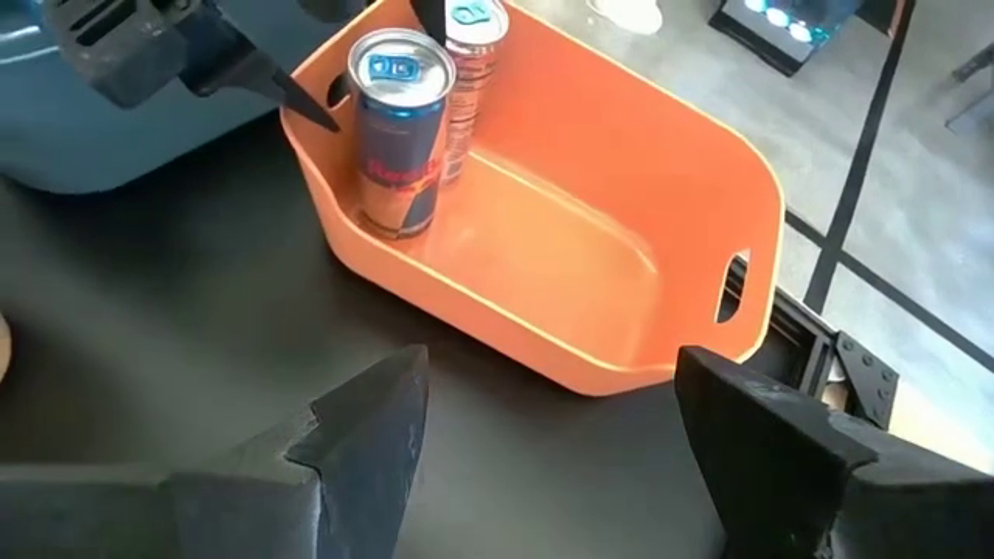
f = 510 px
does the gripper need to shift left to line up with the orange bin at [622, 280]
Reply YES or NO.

NO

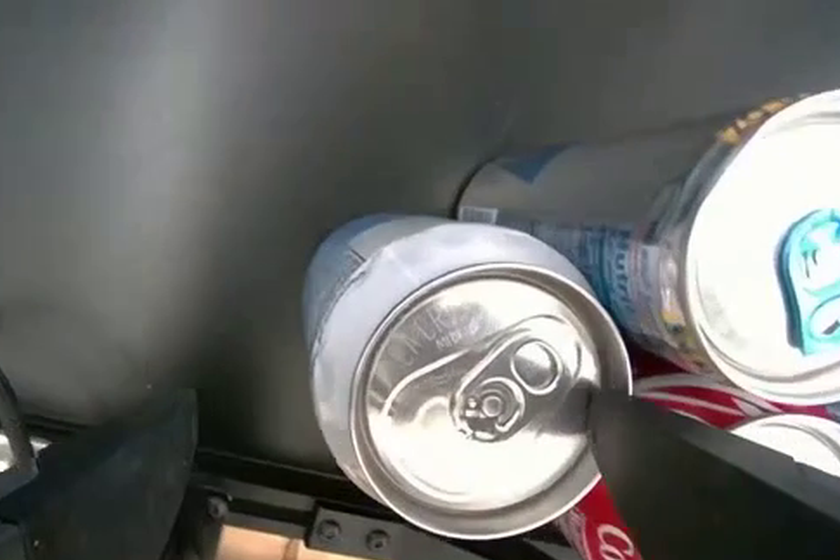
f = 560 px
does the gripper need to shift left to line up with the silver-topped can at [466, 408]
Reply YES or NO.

NO

